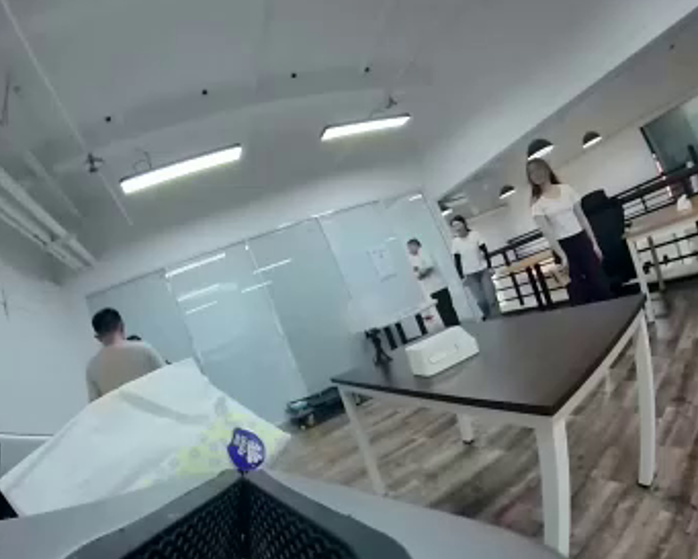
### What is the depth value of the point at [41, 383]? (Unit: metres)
1.6 m

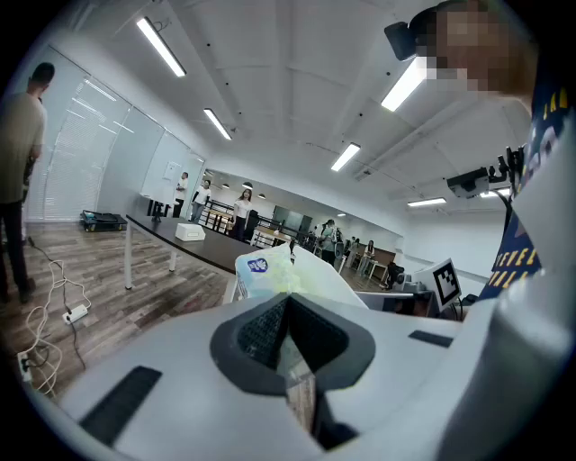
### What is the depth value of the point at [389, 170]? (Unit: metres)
3.1 m

